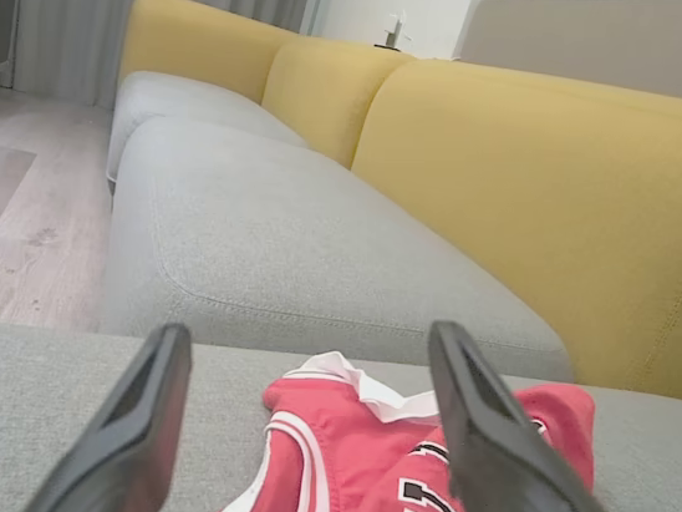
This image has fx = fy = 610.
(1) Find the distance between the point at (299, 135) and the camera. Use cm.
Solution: 212.6 cm
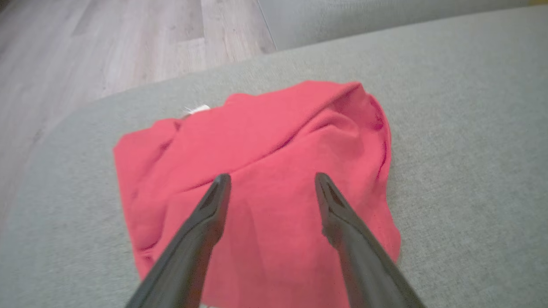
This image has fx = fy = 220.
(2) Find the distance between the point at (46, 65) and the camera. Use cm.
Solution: 97.7 cm
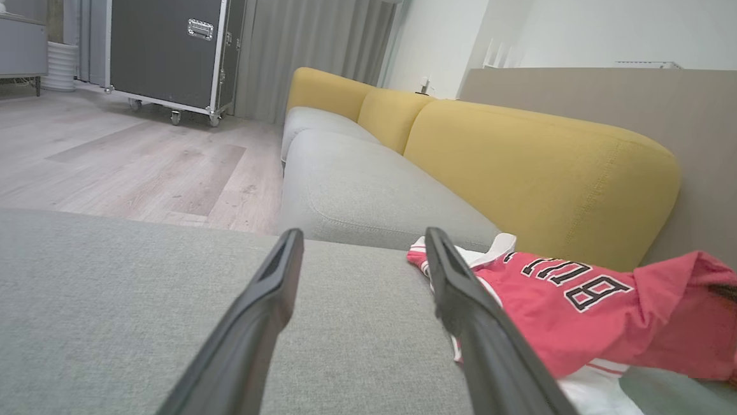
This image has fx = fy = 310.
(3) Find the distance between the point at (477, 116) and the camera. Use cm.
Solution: 118.7 cm
